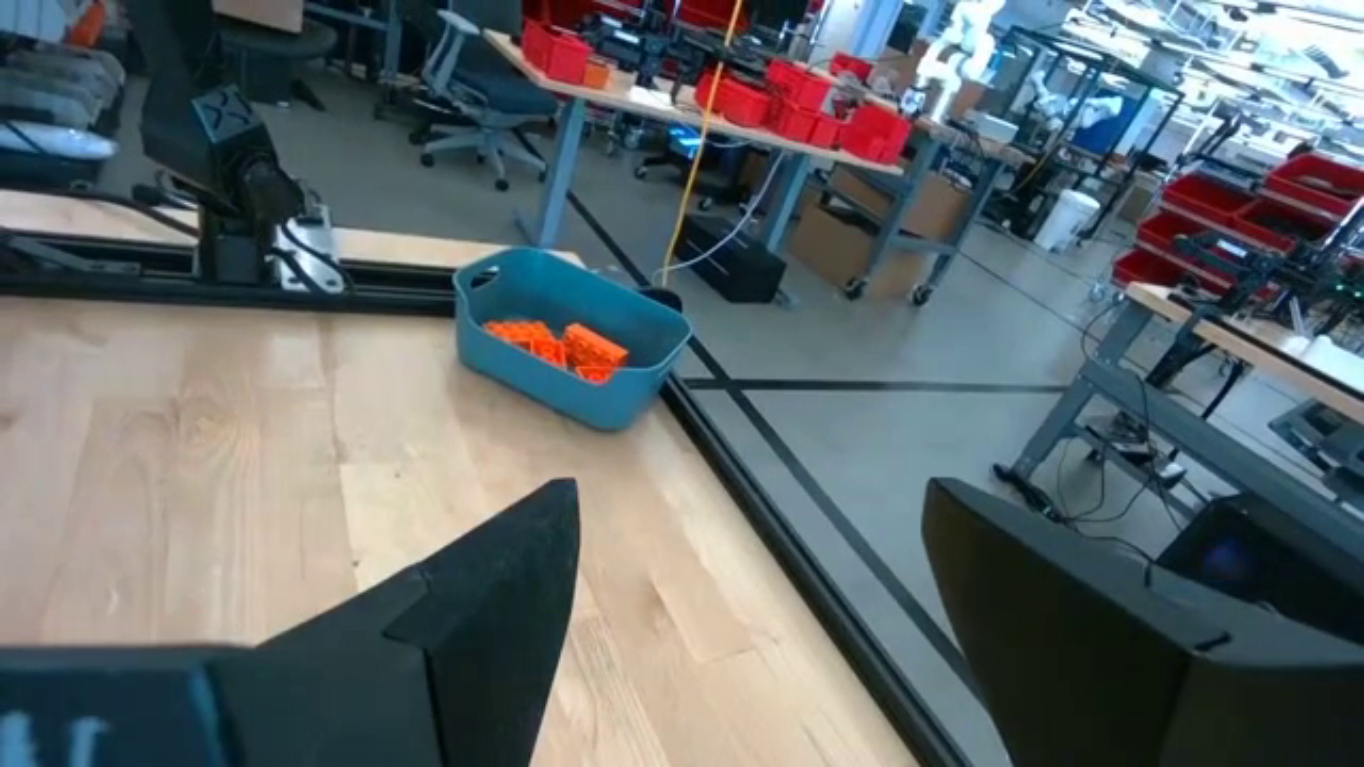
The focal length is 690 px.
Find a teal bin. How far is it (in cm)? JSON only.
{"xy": [523, 286], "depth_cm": 69.1}
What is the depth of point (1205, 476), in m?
2.506
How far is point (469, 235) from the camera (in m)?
2.850
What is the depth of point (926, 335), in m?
3.737
